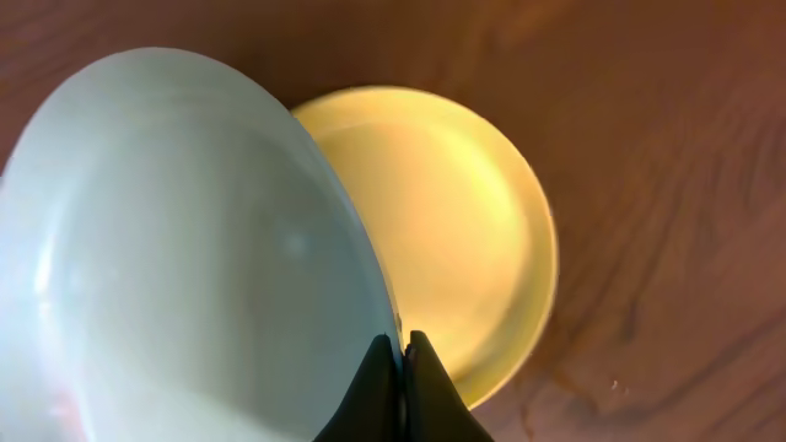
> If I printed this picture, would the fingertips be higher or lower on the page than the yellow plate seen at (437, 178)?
In the picture, the fingertips appear lower than the yellow plate seen at (437, 178).
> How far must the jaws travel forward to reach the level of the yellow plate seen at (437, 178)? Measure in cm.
About 15.8 centimeters along the axis.
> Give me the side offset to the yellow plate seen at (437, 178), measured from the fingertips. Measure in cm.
It's 2.8 centimeters right.
